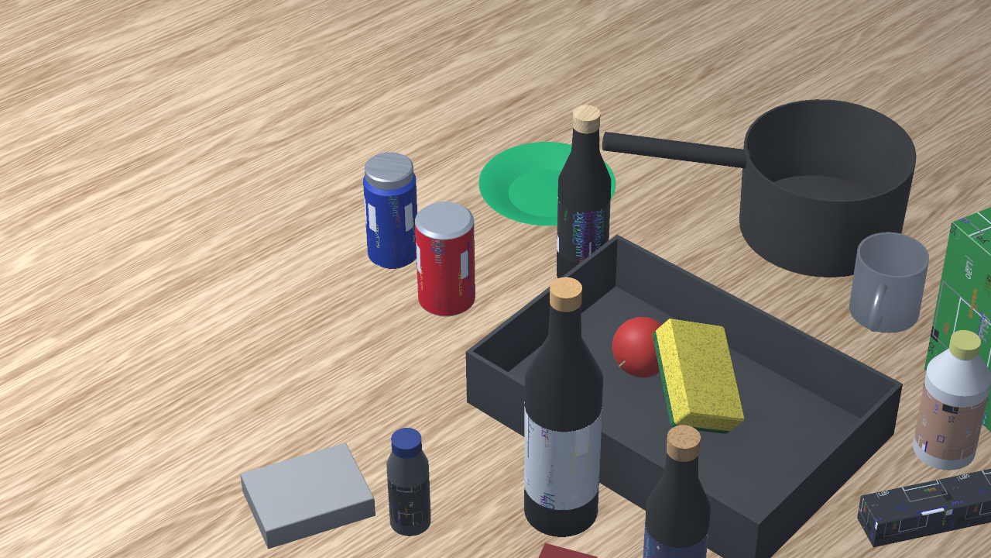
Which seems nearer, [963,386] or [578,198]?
[963,386]

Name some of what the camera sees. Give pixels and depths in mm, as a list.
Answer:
- mug [888,282]: 2169 mm
- pot [809,166]: 2424 mm

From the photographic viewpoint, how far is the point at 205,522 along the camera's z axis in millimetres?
2004

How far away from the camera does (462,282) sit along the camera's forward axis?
87.09 inches

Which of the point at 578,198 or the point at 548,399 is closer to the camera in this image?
the point at 548,399

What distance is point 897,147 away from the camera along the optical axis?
7.660ft

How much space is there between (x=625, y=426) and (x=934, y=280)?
44.5 cm

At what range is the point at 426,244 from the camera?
217.6 centimetres

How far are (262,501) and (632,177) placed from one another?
703 millimetres

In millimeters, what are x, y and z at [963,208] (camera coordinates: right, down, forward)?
(571, -86, 2388)

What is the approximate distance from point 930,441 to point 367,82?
943mm

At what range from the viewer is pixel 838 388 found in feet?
6.916

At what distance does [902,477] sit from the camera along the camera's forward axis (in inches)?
80.52

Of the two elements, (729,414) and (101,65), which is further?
(101,65)

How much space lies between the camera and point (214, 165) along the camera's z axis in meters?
2.463

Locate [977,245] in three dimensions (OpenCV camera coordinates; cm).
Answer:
(49.4, -3.5, 200.7)

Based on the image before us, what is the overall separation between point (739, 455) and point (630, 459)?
0.481 ft

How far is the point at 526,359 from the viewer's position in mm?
2182
